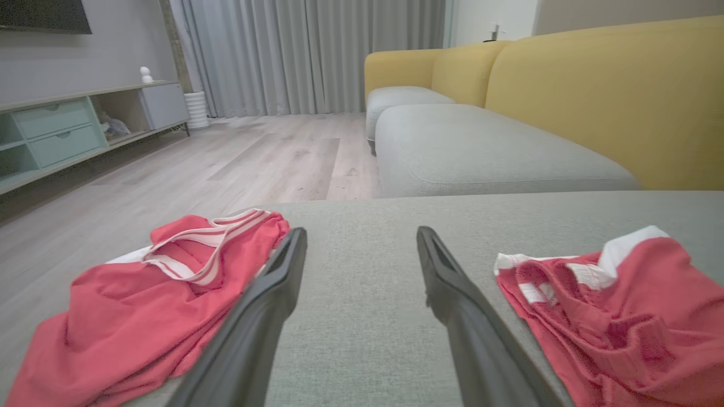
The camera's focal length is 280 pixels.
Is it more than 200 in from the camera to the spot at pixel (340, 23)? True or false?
false
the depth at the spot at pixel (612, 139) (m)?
0.751 m
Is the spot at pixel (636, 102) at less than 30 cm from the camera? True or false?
false
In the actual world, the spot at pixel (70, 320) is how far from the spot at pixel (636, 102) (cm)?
112.3 cm
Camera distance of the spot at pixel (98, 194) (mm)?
1501 mm
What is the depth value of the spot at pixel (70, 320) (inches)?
8.4 in
